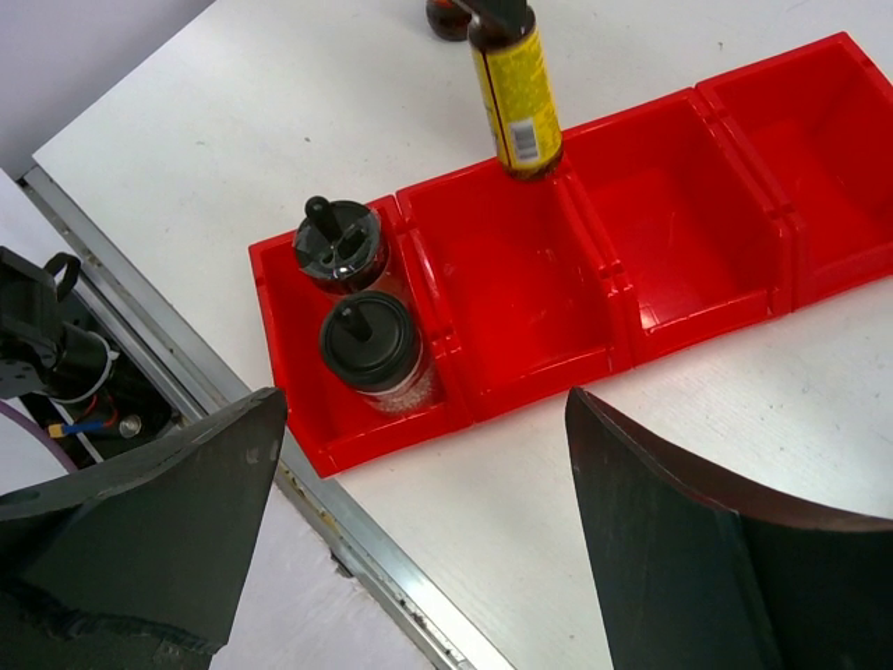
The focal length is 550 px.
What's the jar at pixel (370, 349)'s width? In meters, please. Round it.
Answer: 0.06
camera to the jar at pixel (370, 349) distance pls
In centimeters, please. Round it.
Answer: 34
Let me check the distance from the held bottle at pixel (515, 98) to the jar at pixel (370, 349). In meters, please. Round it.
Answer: 0.17
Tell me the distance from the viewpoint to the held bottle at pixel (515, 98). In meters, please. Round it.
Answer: 0.31
